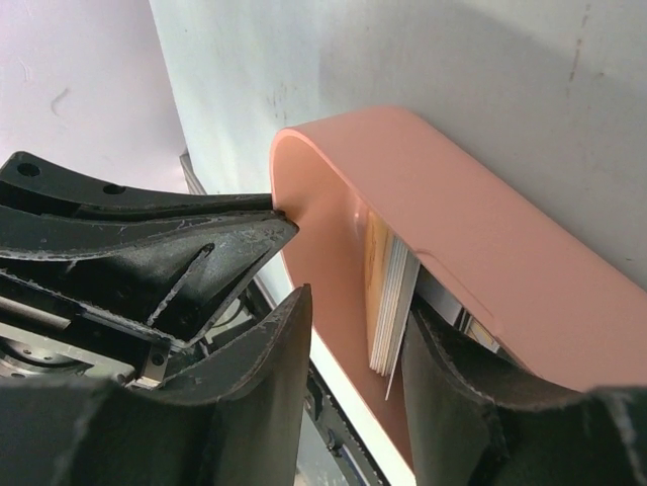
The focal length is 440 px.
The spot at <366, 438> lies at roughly 361 mm from the camera.
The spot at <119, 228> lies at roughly 182 mm from the camera.
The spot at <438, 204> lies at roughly 108 mm from the camera.
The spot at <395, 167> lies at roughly 119 mm from the camera.
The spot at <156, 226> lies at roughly 182 mm from the camera.
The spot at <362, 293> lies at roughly 202 mm from the camera.
